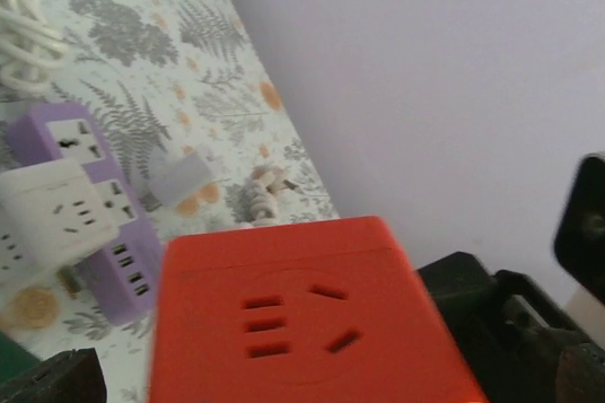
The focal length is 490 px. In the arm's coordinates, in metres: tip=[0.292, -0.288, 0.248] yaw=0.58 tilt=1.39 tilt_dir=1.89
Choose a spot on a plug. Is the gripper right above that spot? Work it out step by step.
Plug: at (37, 221)
Spot straight below the gripper: (326, 374)
Error right in the image ≈ -0.014 m
Error up in the image ≈ 0.134 m
Image right, in the arm's axes = (cos(yaw), sin(yaw)) = (cos(0.58), sin(0.58)) = (0.836, 0.548)
Image up, in the arm's axes = (-sin(yaw), cos(yaw)) = (-0.548, 0.836)
Move = error right × image right + error up × image up = -0.014 × (0.836, 0.548) + 0.134 × (-0.548, 0.836) = (-0.085, 0.104) m
Goal = tip + move = (0.292, -0.288) + (-0.085, 0.104) = (0.207, -0.184) m
Distance to move = √((-0.085)² + 0.104²) = 0.134 m
Lined up (within 0.02 m)? 0.134 ≥ 0.02, so no
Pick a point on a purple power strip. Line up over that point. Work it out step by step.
Purple power strip: at (53, 133)
Spot straight below the gripper: (326, 374)
Error right in the image ≈ -0.027 m
Error up in the image ≈ 0.220 m
Image right, in the arm's axes = (cos(yaw), sin(yaw)) = (cos(0.58), sin(0.58)) = (0.836, 0.548)
Image up, in the arm's axes = (-sin(yaw), cos(yaw)) = (-0.548, 0.836)
Move = error right × image right + error up × image up = -0.027 × (0.836, 0.548) + 0.220 × (-0.548, 0.836) = (-0.143, 0.169) m
Goal = tip + move = (0.292, -0.288) + (-0.143, 0.169) = (0.149, -0.119) m
Distance to move = √((-0.143)² + 0.169²) = 0.221 m
Already lined up (within 0.02 m)? 0.221 ≥ 0.02, so no
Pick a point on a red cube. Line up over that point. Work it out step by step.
Red cube: at (313, 378)
Spot straight below the gripper: (326, 374)
Error right in the image ≈ -0.009 m
Error up in the image ≈ -0.006 m
Image right, in the arm's axes = (cos(yaw), sin(yaw)) = (cos(0.58), sin(0.58)) = (0.836, 0.548)
Image up, in the arm's axes = (-sin(yaw), cos(yaw)) = (-0.548, 0.836)
Move = error right × image right + error up × image up = -0.009 × (0.836, 0.548) + (-0.006) × (-0.548, 0.836) = (-0.004, -0.010) m
Goal = tip + move = (0.292, -0.288) + (-0.004, -0.010) = (0.288, -0.298) m
Distance to move = √((-0.004)² + (-0.010)²) = 0.011 m
Already lined up (within 0.02 m)? 0.011 < 0.02, so yes
